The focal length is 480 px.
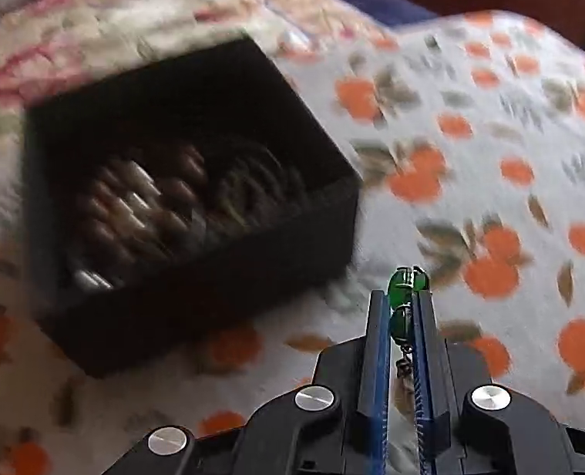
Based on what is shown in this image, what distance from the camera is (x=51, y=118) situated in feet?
0.70

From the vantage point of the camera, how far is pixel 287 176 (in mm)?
228

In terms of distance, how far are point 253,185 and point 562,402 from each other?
17.2cm

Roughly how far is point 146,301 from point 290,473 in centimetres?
10.3

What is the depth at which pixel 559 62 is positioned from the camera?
1.053 feet

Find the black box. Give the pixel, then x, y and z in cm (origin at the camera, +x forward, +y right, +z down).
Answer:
(186, 196), at (20.8, -4.7, -1.7)

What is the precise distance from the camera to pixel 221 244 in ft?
0.51

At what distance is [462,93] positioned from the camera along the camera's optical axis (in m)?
0.29

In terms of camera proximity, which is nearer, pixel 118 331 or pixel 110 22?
pixel 118 331

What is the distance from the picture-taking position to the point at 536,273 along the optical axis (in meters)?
0.21

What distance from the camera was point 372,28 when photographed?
2.952ft

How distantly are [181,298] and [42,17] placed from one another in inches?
47.51

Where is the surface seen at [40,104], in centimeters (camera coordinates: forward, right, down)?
(20.8, -13.0, -6.1)

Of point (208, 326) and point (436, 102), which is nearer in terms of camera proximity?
point (208, 326)

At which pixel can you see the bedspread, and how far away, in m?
(556, 157), 0.255 m

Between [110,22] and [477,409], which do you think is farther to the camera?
[110,22]

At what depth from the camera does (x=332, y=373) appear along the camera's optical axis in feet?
0.32

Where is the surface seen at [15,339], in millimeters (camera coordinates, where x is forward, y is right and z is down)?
(195, -134, 50)

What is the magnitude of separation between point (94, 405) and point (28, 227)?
0.245 ft
